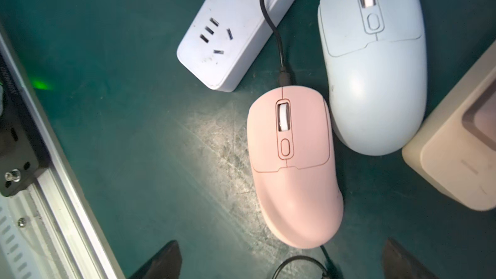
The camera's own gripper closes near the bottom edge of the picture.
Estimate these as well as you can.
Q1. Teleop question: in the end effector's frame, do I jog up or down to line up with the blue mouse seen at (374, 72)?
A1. It's up.

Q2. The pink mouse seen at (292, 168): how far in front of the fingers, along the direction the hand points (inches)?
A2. Approx. 1.8 inches.

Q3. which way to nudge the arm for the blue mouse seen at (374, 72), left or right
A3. The blue mouse seen at (374, 72)? right.

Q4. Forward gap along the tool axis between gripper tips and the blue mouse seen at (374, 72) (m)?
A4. Approx. 0.062 meters.

